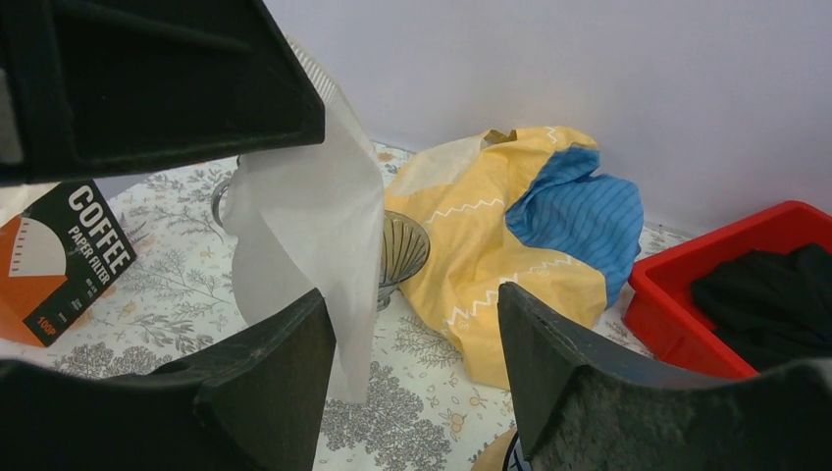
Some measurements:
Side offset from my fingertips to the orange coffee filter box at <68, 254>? Estimate: 0.346 m left.
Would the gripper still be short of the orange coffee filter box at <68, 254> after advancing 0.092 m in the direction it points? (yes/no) Yes.
